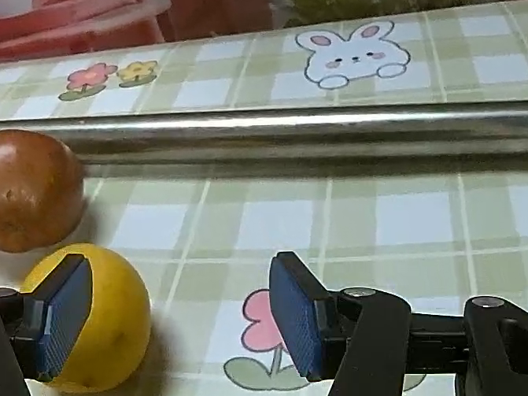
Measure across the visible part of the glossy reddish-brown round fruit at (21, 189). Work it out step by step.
Physical size ≈ 6.1 cm
Edge pixels: (21, 131), (21, 252)
Apparent size = 252 − 131 = 121 px
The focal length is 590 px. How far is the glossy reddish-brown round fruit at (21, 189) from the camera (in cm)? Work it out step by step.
Depth = focal length × physical size ÷ apparent size = 590 × 6.1 ÷ 121 = 29.7 cm
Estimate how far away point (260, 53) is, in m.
0.417
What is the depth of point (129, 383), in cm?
22.1
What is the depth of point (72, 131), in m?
0.343
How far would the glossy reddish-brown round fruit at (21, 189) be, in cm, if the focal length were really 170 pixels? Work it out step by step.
Depth = focal length × physical size ÷ apparent size = 170 × 6.1 ÷ 121 = 8.6 cm
